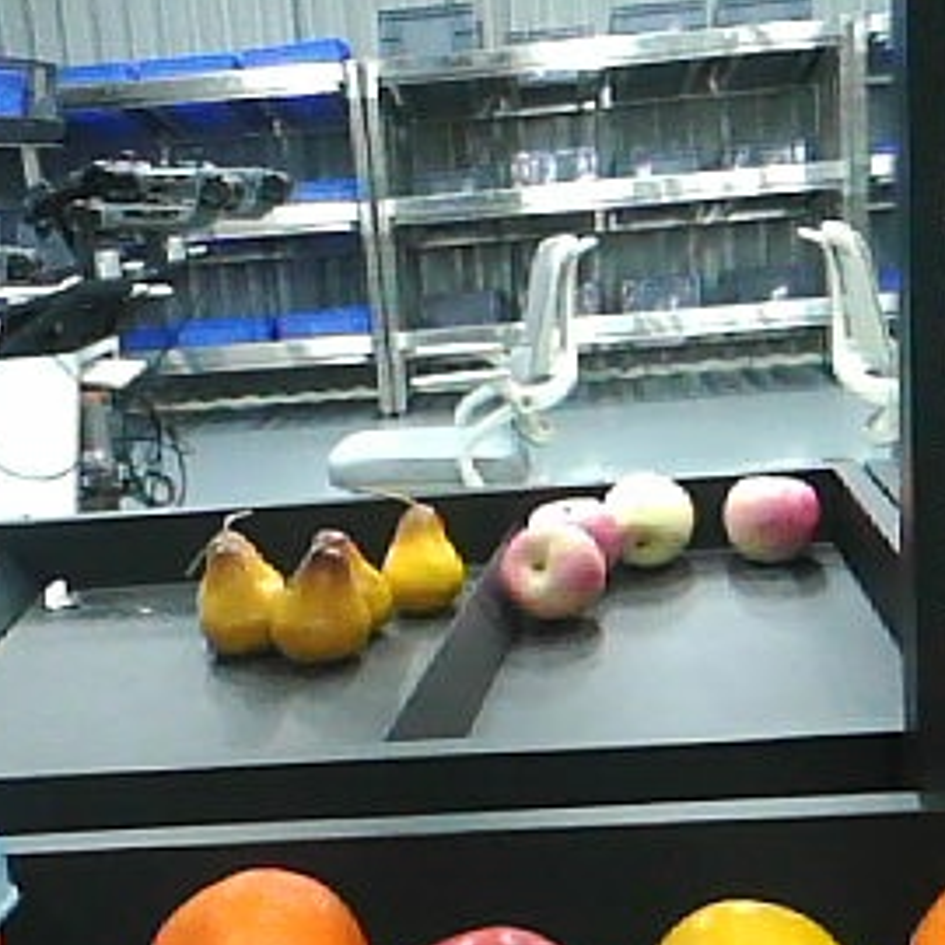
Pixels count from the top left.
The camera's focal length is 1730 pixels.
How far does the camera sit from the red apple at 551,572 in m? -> Estimated at 1.35 m.
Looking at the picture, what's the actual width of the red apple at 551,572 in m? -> I'd put it at 0.09 m.
